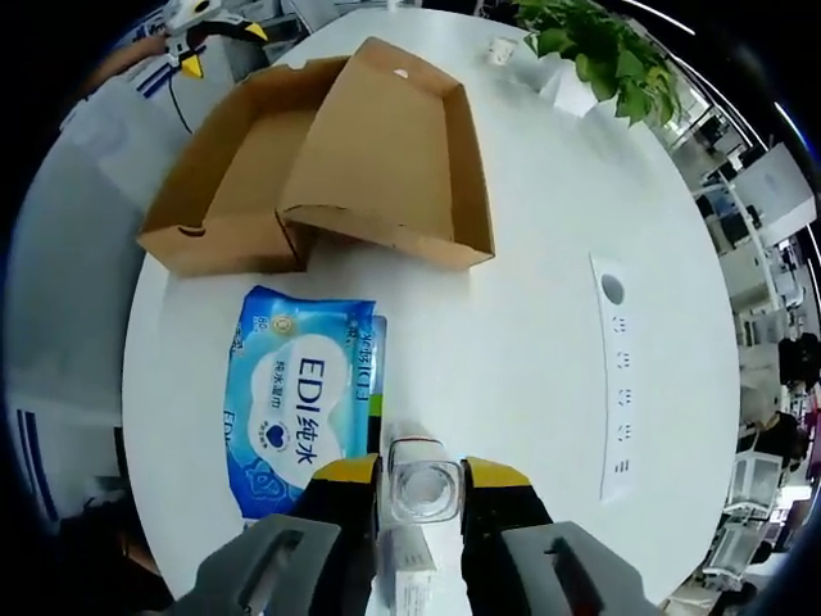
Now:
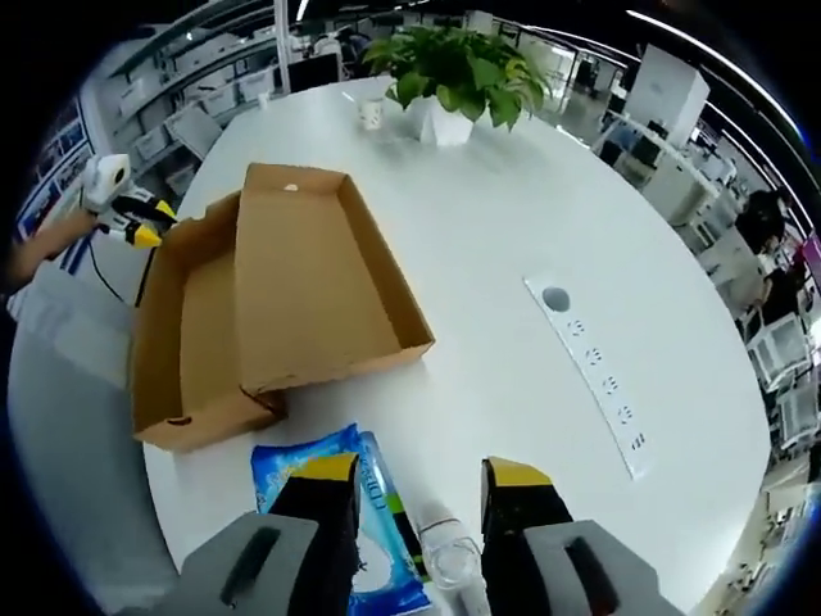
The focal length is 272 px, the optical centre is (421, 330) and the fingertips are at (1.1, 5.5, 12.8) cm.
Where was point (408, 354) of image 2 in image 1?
[462, 252]
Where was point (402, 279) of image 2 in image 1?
[484, 185]
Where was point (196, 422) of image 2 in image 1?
[209, 237]
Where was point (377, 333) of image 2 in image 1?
[436, 217]
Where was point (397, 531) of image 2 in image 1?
[365, 431]
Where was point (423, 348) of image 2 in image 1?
[480, 257]
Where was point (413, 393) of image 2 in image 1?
[447, 299]
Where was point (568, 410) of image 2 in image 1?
[581, 396]
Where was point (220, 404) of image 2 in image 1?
[243, 223]
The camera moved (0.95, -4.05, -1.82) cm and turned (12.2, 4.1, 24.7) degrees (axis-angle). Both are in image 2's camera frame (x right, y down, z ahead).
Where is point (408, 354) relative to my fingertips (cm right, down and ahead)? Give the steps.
Same point in image 1: (462, 252)
Lens distortion: small
With the camera's turn undone = (462, 252) rotated by (-12.2, -4.1, -24.7) degrees = (419, 305)
Disparity in y = 305 - 354 = -49 px
Pixels from centre = 305 - 330 = -25 px
Depth = (focal length * move down - pixels from centre * move ahead) / disparity = (272 * (-4.05) - (-25) * (-1.82)) / (-49) = (-1101.6 - 45.5) / (-49) = -1147.1 / (-49) = 23.4 cm
Right of the camera = (x - centre x) * depth / focal length = (408 - 421) * 23.4 / 272 = -1.1 cm
Down from the camera = (y - centre y) * depth / focal length = (354 - 330) * 23.4 / 272 = 2.1 cm
From the fingertips = (right, down, depth) - fingertips = (-1.1, 2.1, 23.4) - (1.1, 5.5, 12.8) = (-2.2, -3.4, 10.6) cm
Would the fingertips close on that exact spot? no
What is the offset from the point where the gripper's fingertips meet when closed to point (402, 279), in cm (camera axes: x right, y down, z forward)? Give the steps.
Same point in image 1: (484, 185)
Lens distortion: too large to triangulate
Depth by eye: about 25.9 cm
Right of the camera: about -1.9 cm
Down from the camera: about -5.0 cm
From the fingertips = (right, down, depth) - fingertips = (-1.9, -5.0, 25.9) - (1.1, 5.5, 12.8) = (-3.0, -10.5, 13.1) cm
Would the fingertips close on that exact spot? no
